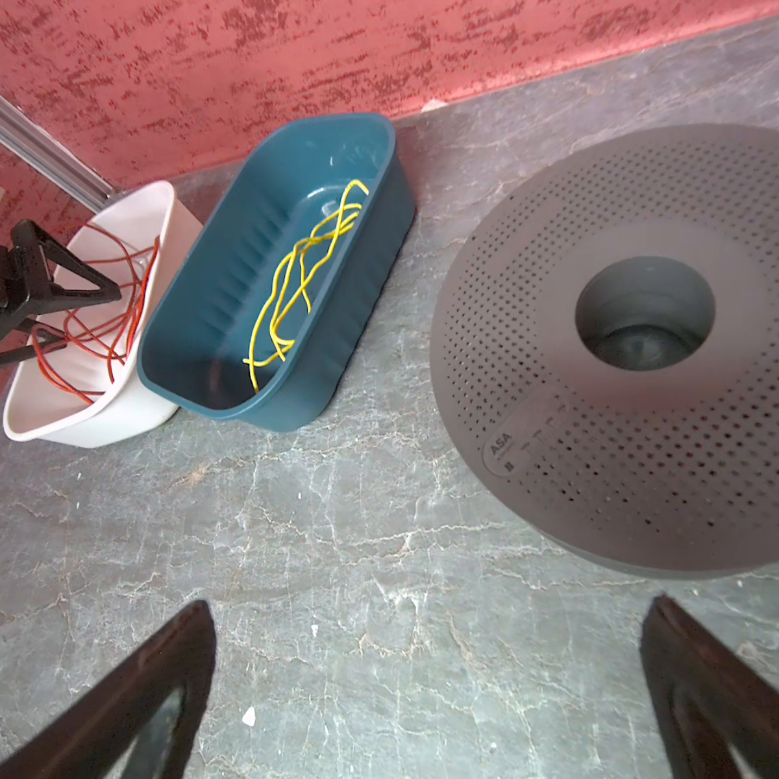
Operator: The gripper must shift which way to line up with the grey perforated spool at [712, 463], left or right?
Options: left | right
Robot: right
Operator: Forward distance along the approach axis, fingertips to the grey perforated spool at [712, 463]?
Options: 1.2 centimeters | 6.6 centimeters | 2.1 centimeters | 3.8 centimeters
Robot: 6.6 centimeters
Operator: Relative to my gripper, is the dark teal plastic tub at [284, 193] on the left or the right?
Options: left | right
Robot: left
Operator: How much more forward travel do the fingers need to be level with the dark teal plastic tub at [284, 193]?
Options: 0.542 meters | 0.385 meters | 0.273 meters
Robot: 0.385 meters
